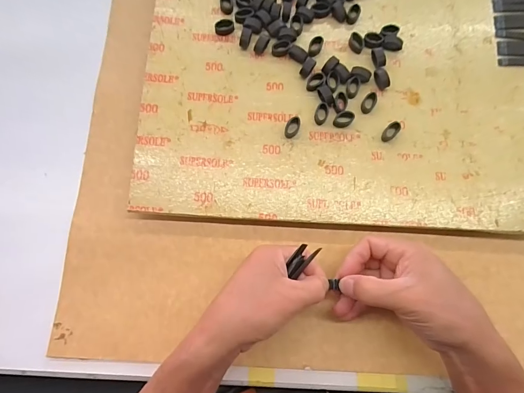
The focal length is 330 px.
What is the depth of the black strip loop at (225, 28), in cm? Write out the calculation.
Edge pixels: (214, 27), (234, 27)
Actual size ≈ 2.2 cm
Apparent size = 234 - 214 = 20 px
Depth = focal length × actual size / apparent size = 330 × 2.2 / 20 = 36.3 cm
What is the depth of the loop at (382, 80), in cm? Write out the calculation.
Edge pixels: (377, 68), (385, 88)
Actual size ≈ 2.4 cm
Apparent size = √((385 - 377)² + (88 - 68)²) = 22 px
Depth = focal length × actual size / apparent size = 330 × 2.4 / 22 = 36.0 cm
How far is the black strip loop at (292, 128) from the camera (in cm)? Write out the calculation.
Edge pixels: (295, 115), (289, 138)
Actual size ≈ 2.5 cm
Apparent size = √((295 - 289)² + (138 - 115)²) = 24 px
Depth = focal length × actual size / apparent size = 330 × 2.5 / 24 = 34.4 cm
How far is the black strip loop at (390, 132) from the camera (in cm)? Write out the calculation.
Edge pixels: (399, 122), (382, 141)
Actual size ≈ 2.7 cm
Apparent size = √((399 - 382)² + (141 - 122)²) = 25 px
Depth = focal length × actual size / apparent size = 330 × 2.7 / 25 = 35.6 cm
